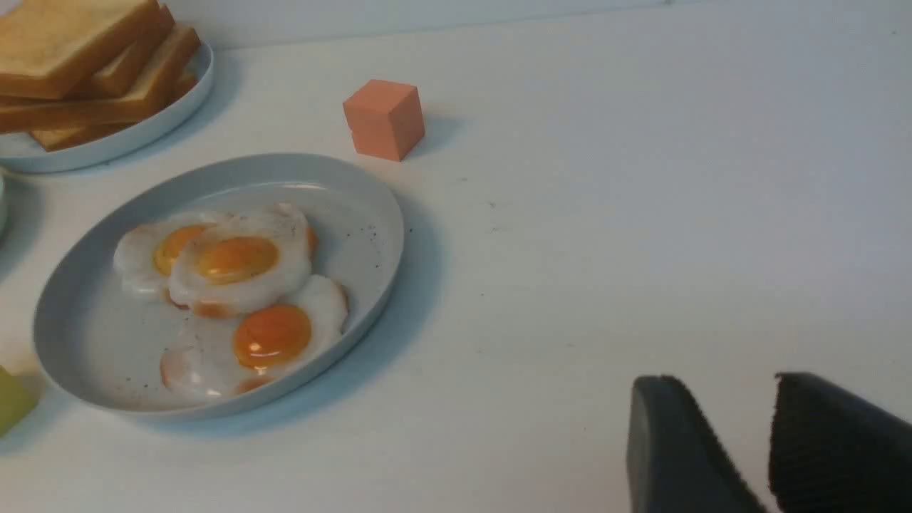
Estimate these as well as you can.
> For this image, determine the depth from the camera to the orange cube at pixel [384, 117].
15.4 inches
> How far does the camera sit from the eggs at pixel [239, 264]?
13.0 inches
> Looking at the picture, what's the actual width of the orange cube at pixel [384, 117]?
1.9 inches
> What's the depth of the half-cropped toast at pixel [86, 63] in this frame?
17.0 inches
